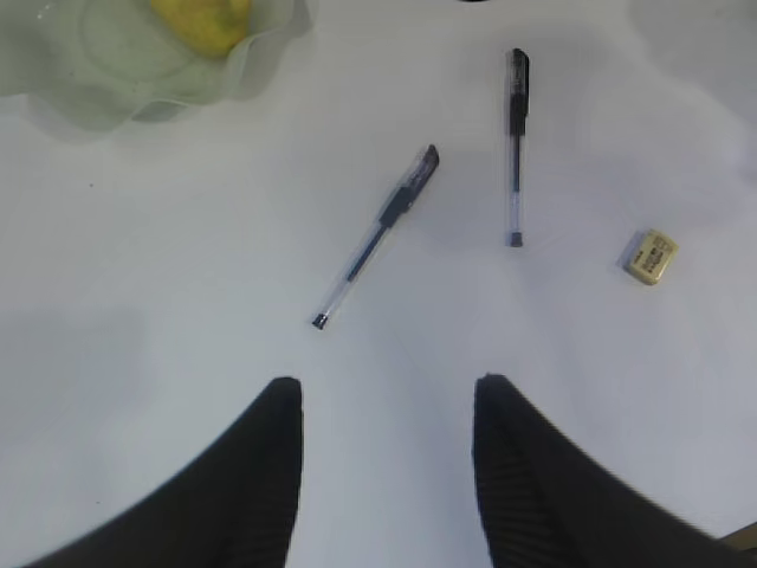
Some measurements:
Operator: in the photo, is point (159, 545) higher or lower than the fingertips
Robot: Point (159, 545) is lower in the photo.
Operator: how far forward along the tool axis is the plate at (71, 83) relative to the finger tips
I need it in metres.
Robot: That'd be 0.321 m.
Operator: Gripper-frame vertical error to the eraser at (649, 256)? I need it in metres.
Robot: The gripper should go 0.064 m down.
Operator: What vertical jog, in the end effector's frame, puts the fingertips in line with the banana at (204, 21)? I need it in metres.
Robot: Go 0.083 m up.
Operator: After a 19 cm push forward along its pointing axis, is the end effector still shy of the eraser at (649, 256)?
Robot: Yes
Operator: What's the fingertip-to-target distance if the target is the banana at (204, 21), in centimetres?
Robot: 33.7 cm in a straight line.
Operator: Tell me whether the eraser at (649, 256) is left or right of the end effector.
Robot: My answer: right.
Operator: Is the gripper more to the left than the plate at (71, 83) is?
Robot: No
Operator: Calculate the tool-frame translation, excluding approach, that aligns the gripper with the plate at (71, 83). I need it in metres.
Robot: Move the gripper 0.217 m left and 0.044 m up.
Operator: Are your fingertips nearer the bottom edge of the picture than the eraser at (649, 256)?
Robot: Yes.
